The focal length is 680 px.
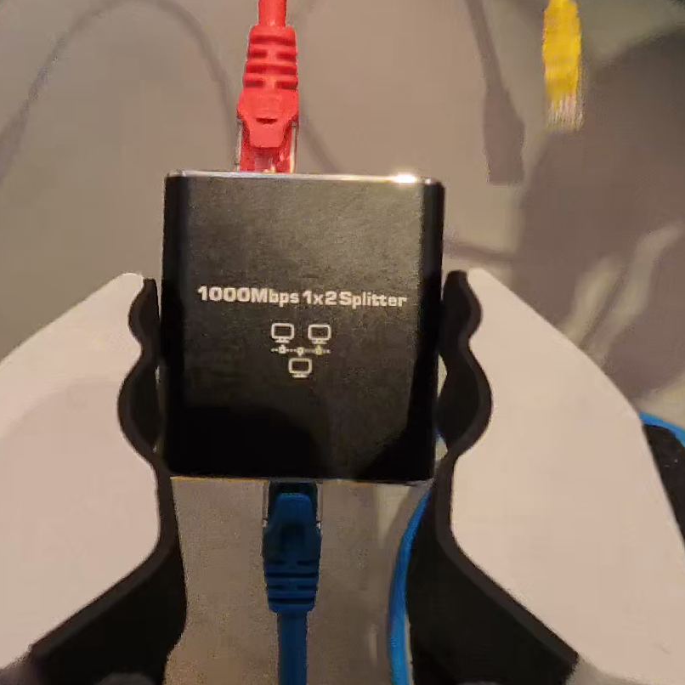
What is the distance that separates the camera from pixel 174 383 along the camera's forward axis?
12.4 cm

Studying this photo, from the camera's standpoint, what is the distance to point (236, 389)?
12.5 centimetres

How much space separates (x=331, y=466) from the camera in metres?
0.128

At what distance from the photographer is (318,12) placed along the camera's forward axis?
0.291m

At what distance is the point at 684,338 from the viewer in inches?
10.42

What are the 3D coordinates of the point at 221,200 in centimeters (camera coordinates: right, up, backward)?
(-2.3, 2.6, -12.3)

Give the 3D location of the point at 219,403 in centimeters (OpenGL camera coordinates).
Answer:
(-2.4, -1.1, -12.5)

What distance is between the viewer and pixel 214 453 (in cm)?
12.6

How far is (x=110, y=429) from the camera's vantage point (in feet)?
0.284

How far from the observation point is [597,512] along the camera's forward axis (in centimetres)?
8.0

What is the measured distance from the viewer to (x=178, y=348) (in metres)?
0.124

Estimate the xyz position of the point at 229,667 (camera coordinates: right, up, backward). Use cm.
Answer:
(-4.4, -12.1, -25.7)
